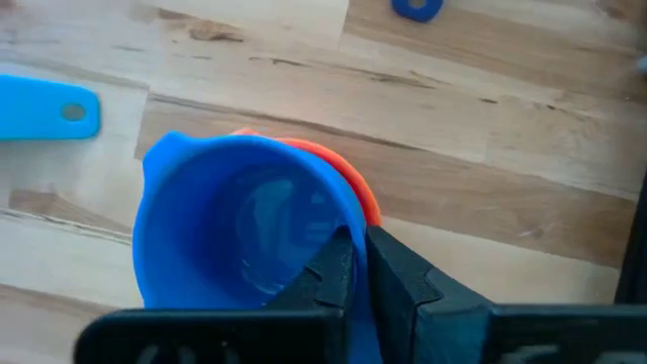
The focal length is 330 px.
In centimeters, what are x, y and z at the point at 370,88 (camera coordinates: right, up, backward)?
(2.4, 5.6, -19.5)

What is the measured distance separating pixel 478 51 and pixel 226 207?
0.17m

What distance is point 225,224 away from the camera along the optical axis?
5.64 inches

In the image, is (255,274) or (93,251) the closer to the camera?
(255,274)

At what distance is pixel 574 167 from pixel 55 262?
319 mm

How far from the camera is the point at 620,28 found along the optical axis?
201 mm

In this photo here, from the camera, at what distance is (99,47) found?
0.613ft

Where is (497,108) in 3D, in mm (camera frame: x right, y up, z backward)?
(103, 45, -199)

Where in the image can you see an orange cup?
(349,177)

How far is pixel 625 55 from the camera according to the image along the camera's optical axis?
20.2 centimetres

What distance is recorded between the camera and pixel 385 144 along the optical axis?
197 millimetres

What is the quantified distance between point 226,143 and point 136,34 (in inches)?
5.25

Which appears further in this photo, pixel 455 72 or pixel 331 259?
pixel 455 72

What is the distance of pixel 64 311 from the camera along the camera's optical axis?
19.1cm

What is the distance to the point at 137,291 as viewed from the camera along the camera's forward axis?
192mm

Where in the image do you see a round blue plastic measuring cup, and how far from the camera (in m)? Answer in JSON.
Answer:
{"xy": [248, 228], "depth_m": 0.147}

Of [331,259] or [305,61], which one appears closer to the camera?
[331,259]

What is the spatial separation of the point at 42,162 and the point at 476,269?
26.6cm

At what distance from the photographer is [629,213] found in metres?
0.20
